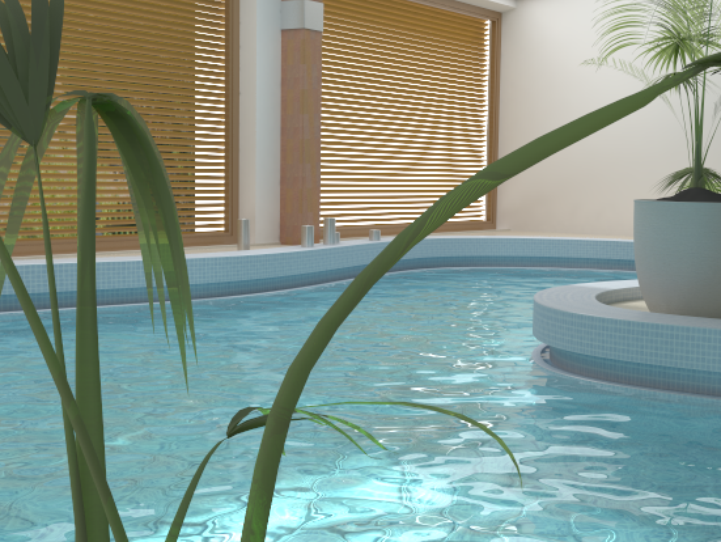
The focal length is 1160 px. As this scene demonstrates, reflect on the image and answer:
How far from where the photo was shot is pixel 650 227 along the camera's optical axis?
596 centimetres

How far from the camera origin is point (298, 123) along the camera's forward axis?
11921mm

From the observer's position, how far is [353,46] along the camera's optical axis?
540 inches

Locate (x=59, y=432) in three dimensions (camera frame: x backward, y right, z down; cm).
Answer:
(-452, -115, 62)

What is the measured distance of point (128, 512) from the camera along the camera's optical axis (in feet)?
11.4

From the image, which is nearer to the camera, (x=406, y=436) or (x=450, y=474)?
(x=450, y=474)

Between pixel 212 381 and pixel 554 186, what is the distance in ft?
35.3

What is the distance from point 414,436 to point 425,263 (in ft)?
26.6

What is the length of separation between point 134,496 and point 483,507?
3.55 ft

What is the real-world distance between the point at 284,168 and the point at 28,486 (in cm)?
850

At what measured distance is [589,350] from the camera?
5.73 meters

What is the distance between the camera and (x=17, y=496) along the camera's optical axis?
364 cm

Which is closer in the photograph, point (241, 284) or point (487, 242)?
point (241, 284)

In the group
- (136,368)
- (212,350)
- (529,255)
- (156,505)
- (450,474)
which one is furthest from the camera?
(529,255)

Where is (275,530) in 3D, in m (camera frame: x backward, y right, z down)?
(-3.30, -0.24, 0.74)

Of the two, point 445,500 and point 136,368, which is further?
point 136,368

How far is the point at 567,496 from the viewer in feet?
12.0

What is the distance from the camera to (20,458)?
4112 mm

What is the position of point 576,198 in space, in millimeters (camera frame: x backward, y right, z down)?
(-15542, 2917, -981)

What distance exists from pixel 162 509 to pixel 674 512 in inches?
61.0

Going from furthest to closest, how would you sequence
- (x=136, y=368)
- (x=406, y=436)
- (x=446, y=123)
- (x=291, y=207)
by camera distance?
(x=446, y=123), (x=291, y=207), (x=136, y=368), (x=406, y=436)

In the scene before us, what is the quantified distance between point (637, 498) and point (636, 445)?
74cm

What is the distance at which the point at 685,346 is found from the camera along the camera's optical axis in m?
5.35
